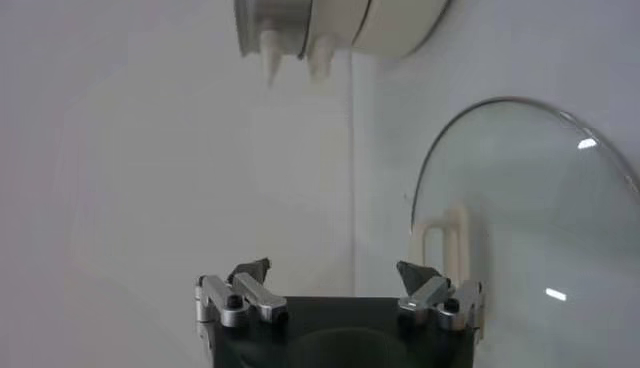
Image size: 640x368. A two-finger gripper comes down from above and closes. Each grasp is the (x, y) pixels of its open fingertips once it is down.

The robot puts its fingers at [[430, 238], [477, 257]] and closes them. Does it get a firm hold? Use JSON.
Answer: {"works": true}

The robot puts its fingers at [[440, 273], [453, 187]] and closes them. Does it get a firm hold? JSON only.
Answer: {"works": true}

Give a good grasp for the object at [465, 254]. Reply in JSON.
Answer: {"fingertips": [[450, 198], [461, 287]]}

